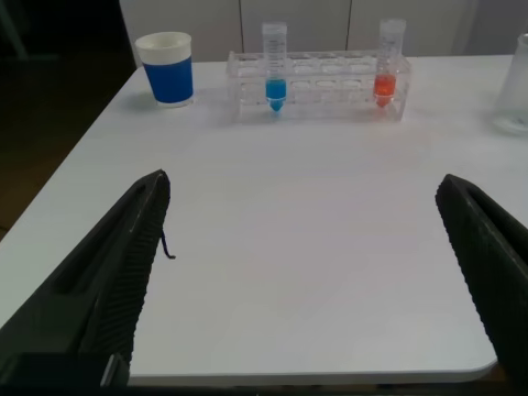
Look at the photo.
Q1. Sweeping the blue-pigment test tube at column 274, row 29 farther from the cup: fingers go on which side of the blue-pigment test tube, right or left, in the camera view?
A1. Left.

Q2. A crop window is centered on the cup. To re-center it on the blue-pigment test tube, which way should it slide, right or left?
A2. Right.

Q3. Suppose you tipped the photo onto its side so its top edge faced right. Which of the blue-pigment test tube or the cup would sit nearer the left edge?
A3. The cup.

